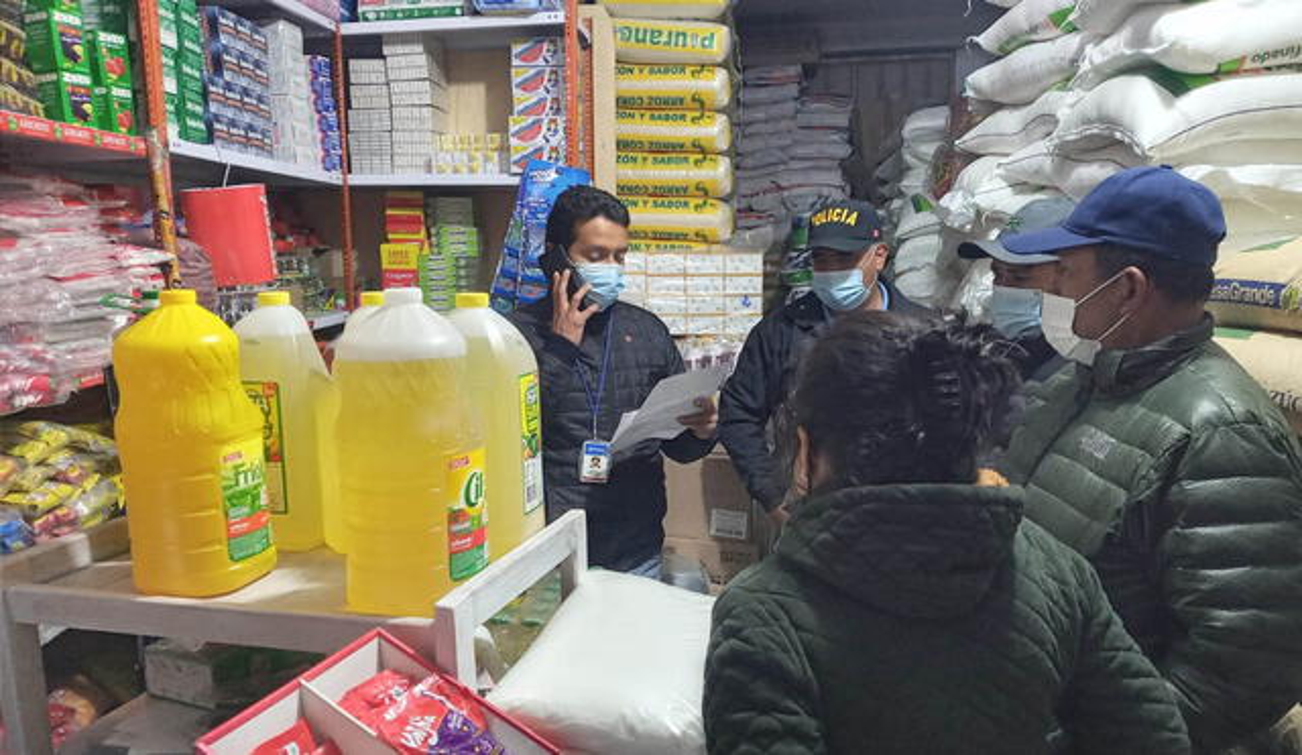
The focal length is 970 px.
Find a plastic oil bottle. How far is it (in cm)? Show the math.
Position in the image: (407, 460)
Edge pixels: (399, 289), (416, 615)
Apparent size = √((416 - 399)² + (615 - 289)²) = 326 px
Physical size ≈ 35.6 cm
Distance = focal length × physical size / apparent size = 970 × 35.6 / 326 = 105.9 cm
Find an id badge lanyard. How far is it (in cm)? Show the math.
Position in the image: (595, 403)
Edge pixels: (593, 483), (611, 312)
Apparent size = √((611 - 593)² + (483 - 312)²) = 172 px
Physical size ≈ 33.4 cm
Distance = focal length × physical size / apparent size = 970 × 33.4 / 172 = 188.4 cm
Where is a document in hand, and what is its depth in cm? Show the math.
Position in the image: (668, 408)
Edge pixels: (611, 448), (725, 367)
Apparent size = √((725 - 611)² + (448 - 367)²) = 140 px
Physical size ≈ 25.8 cm
Distance = focal length × physical size / apparent size = 970 × 25.8 / 140 = 178.8 cm
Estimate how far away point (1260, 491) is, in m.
1.237
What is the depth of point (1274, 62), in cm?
188.6
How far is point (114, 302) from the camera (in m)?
1.694
